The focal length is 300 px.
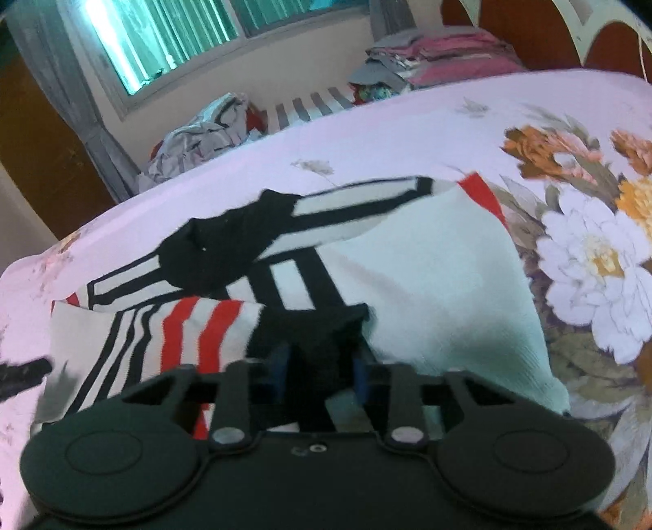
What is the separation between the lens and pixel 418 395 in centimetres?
7.3

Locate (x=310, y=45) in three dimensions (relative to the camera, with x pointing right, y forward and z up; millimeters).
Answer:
(-57, 1323, 1287)

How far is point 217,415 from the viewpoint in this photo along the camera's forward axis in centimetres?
6.3

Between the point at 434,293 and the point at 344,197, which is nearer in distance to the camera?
the point at 434,293

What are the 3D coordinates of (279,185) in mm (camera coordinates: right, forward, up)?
(-45, 318, 100)

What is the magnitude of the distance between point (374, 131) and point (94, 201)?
213.7 cm

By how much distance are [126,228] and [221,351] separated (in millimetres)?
344

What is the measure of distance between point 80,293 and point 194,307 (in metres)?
0.241

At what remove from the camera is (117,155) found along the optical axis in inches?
57.85

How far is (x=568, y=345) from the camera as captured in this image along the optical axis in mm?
129

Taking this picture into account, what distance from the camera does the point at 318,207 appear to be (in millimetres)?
265

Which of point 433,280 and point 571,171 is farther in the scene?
point 571,171

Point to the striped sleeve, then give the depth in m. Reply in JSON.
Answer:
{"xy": [195, 326], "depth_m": 0.192}

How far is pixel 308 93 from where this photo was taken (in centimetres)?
149.9

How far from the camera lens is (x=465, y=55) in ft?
2.188

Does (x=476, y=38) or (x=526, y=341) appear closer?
(x=526, y=341)

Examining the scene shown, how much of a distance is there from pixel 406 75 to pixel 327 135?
2.008 ft

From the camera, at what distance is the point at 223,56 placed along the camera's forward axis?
4.283ft
